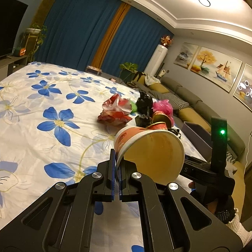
camera distance the spot at pixel (159, 70) minus the orange-and-white paper cup at (149, 153): 10.5 ft.
depth of the spot at pixel (45, 45): 6.5 ft.
the spot at pixel (136, 23) z-depth: 7.9 ft.
depth difference (the spot at pixel (151, 38) farther than the spot at pixel (138, 162)): 8.7 ft.
distance camera to the spot at pixel (151, 49): 10.0 ft.
viewer distance to the spot at pixel (210, 72): 6.1 ft.
